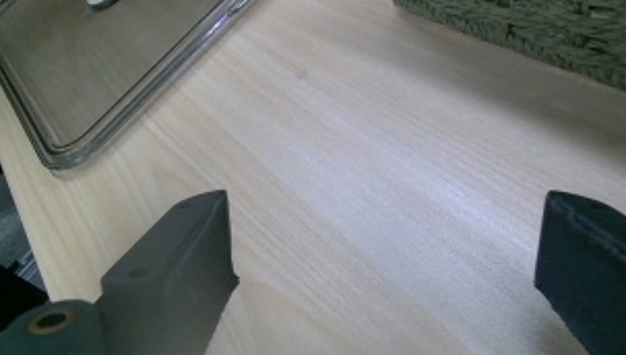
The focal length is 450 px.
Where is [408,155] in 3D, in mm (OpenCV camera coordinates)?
(34, -8, 160)

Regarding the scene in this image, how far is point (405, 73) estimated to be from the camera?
180 millimetres

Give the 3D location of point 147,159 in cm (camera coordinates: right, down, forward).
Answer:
(-8.0, -0.8, 22.5)

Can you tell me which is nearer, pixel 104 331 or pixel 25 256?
pixel 104 331

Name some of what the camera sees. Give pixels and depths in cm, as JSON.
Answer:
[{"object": "lid", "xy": [174, 36], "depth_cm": 27.4}]

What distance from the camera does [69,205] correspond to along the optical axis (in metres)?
0.234

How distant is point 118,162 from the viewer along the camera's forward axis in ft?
0.770

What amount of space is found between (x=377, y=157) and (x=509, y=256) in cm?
6.0

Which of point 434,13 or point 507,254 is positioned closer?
point 507,254

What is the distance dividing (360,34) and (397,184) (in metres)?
0.084

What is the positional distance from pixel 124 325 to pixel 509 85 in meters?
0.143

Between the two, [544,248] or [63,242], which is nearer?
[544,248]

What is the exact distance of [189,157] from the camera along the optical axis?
21.3 centimetres

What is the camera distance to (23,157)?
277mm

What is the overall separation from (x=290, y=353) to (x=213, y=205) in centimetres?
7.2

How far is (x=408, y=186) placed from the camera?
15.3 cm

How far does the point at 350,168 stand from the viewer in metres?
0.169

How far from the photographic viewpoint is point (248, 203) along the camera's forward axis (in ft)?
0.598
